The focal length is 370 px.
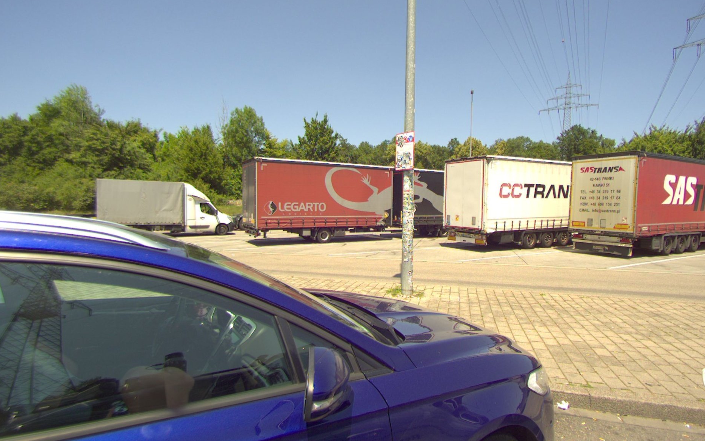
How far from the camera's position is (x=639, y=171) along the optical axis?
1430 cm

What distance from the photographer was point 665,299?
20.3 feet

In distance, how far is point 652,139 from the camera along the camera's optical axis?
121ft

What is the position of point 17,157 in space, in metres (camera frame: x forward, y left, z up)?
(36.23, 32.01, 5.73)

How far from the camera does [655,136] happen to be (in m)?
37.1

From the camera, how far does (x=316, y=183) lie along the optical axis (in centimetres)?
1885

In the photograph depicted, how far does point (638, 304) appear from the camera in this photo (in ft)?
19.1

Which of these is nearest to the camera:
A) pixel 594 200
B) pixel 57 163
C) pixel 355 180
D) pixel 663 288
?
pixel 663 288

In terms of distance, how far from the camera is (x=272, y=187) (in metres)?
17.8

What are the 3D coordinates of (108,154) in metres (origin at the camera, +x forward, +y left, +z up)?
(36.17, 23.39, 6.02)

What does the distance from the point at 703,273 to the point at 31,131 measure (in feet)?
173

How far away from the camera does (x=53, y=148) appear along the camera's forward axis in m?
40.8

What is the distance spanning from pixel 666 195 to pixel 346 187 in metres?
14.2

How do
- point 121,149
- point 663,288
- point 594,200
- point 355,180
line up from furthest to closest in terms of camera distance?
1. point 121,149
2. point 355,180
3. point 594,200
4. point 663,288

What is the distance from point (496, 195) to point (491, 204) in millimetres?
507

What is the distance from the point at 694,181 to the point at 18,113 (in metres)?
62.3

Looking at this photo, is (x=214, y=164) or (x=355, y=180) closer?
(x=355, y=180)

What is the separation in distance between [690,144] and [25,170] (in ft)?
212

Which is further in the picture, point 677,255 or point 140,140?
point 140,140

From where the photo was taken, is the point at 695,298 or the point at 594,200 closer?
the point at 695,298

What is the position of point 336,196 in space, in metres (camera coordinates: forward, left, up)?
(19.48, 0.80, 1.20)

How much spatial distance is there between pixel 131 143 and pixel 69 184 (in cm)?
1261

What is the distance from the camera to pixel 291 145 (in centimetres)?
4589
